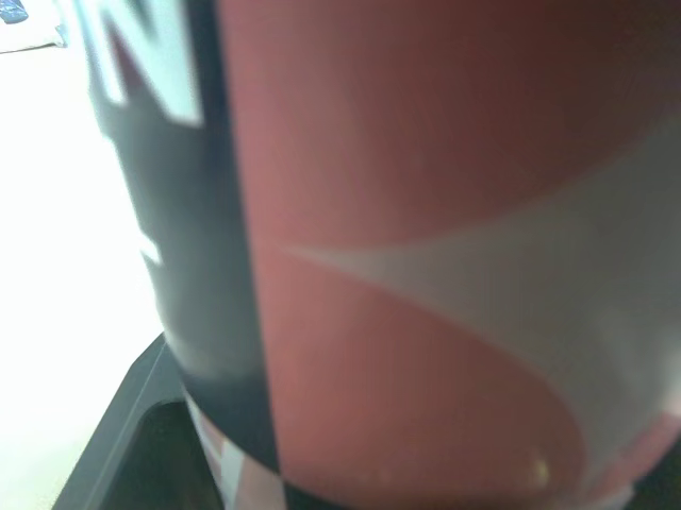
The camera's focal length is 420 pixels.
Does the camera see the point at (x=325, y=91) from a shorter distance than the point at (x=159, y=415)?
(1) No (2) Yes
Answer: 2
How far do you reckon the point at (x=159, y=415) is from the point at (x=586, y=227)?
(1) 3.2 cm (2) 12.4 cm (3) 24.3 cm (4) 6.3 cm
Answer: 4
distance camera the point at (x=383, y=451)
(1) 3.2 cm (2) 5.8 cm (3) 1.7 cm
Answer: 2
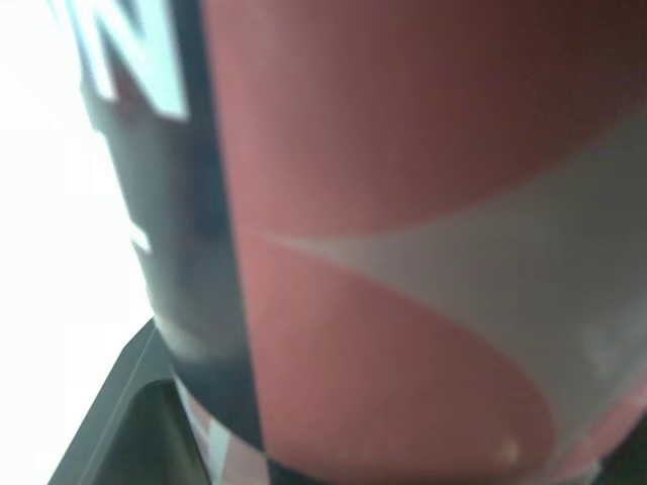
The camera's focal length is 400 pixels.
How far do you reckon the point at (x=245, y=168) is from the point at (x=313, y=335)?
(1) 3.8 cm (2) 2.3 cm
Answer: 2
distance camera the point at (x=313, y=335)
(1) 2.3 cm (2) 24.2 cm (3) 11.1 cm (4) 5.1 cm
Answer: 4
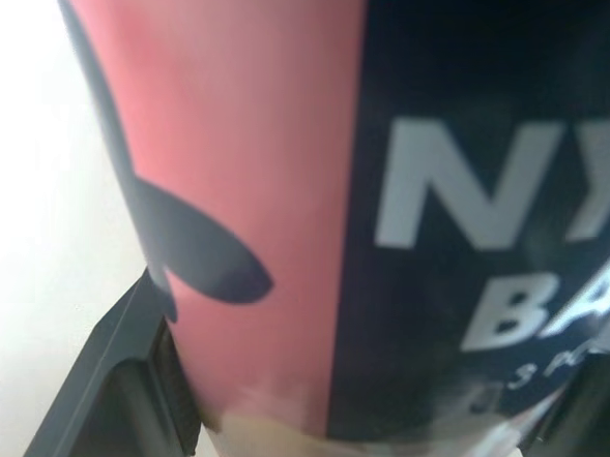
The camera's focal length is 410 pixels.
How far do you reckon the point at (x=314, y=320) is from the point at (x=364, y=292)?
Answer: 0.8 cm.
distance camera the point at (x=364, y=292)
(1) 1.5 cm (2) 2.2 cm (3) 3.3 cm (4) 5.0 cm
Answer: 4
